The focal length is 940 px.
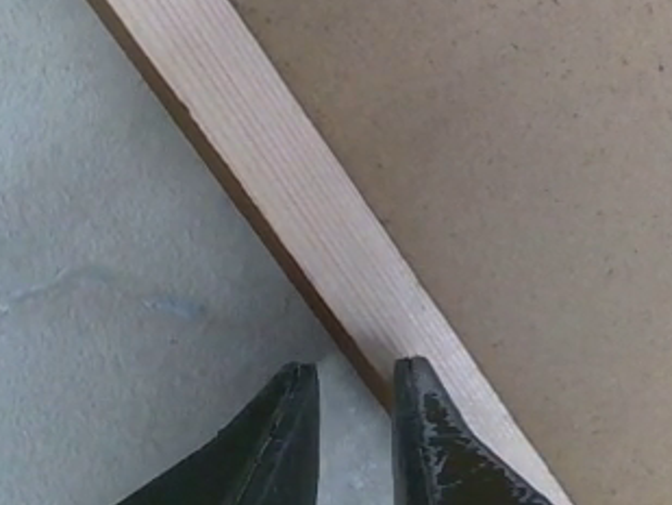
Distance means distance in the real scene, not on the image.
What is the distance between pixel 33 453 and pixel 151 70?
0.213ft

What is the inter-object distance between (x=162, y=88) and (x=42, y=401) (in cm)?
5.4

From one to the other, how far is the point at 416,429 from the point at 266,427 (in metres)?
0.018

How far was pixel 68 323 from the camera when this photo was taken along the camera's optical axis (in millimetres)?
156

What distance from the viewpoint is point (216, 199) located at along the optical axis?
0.526 feet

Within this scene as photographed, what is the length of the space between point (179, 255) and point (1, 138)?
0.110 ft

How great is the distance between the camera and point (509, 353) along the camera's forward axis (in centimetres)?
17.3

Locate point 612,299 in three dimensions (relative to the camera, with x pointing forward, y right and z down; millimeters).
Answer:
(175, 53, 9)

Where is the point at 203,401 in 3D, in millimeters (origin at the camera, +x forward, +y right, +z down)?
(163, -22, 25)

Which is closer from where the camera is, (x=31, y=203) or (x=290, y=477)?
(x=290, y=477)

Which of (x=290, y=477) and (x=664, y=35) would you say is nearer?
(x=290, y=477)

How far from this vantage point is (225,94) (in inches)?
5.98

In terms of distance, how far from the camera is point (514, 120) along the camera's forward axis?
0.166 meters

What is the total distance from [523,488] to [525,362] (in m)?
0.083

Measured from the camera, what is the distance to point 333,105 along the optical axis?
159mm

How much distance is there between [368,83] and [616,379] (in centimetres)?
7.5

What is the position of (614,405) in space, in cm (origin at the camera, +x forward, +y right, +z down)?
(17.9, 5.4, 3.0)

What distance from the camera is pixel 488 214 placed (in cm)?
16.8

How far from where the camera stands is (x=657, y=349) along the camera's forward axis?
0.586 ft

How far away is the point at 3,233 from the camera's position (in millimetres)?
152
